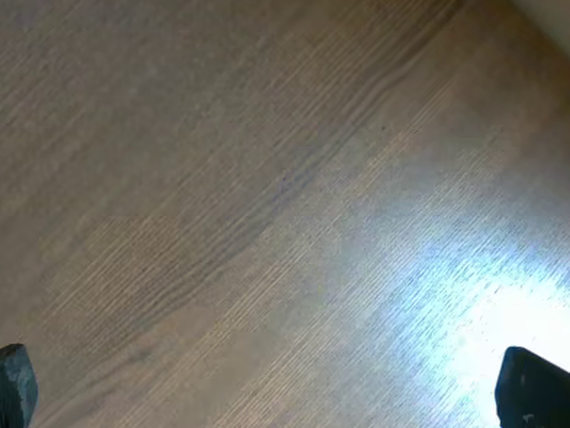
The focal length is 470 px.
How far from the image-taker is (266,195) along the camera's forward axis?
0.34 metres

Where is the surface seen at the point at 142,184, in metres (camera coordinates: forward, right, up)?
(0.324, -0.099, 0.020)

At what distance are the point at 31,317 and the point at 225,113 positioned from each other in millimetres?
193

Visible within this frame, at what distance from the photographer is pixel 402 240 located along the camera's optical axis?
13.86 inches

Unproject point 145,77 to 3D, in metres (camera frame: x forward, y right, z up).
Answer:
(0.323, -0.098, 0.096)

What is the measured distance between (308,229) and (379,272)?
0.06 meters

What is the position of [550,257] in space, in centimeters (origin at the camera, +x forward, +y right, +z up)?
(37.0, 20.4, -3.3)

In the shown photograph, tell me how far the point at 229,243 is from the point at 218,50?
13.8 cm

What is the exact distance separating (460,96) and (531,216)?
0.11 metres

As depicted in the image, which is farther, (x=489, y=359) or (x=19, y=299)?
(x=489, y=359)

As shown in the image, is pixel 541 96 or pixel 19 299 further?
pixel 541 96

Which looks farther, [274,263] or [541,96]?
[541,96]

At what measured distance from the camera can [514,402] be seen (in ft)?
0.30

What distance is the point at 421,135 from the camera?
352mm

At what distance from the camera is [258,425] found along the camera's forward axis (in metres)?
0.34

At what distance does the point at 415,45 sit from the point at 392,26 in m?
0.02

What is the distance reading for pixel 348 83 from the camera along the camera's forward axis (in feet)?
1.13

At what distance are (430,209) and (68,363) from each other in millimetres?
279

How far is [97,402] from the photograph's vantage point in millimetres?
323

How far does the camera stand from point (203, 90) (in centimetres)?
32.9

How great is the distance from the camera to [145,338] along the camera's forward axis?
0.33m
